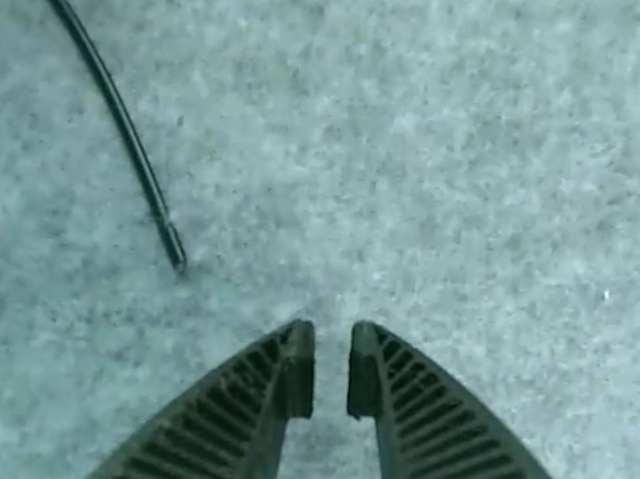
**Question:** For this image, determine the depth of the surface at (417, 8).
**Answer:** 14.1 centimetres

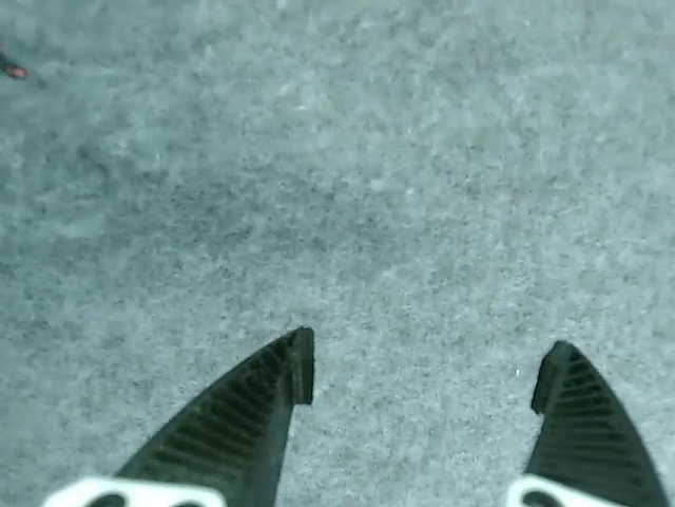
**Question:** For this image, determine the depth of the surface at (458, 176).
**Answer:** 16.4 centimetres

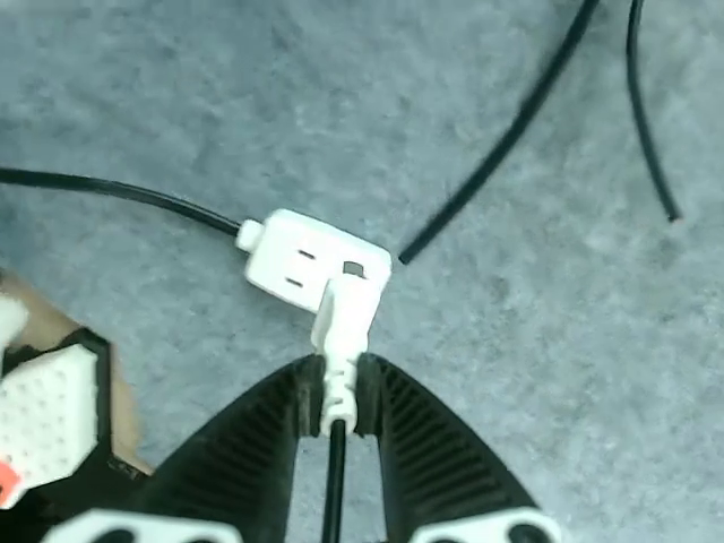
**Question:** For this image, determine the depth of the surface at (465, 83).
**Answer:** 18.1 centimetres

